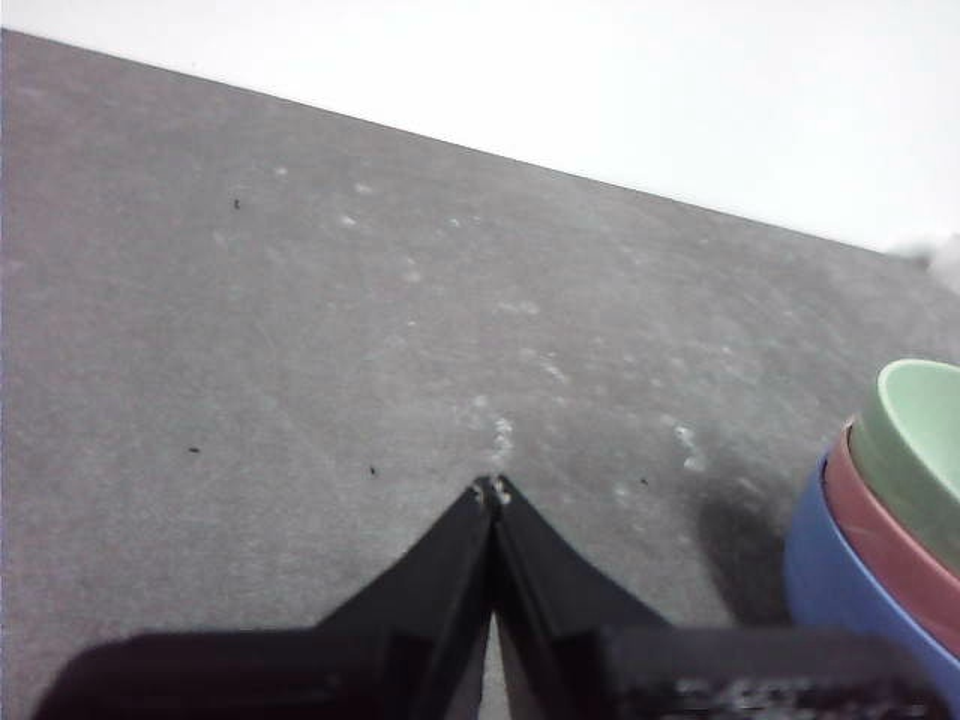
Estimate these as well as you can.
If the left and right halves of the photo were swapped, would the part of the red bowl at (897, 561) end up in the left half?
Answer:
yes
Moving sideways at a steady speed, the red bowl at (897, 561) would exit the picture quickest by heading which way, right or left?
Answer:
right
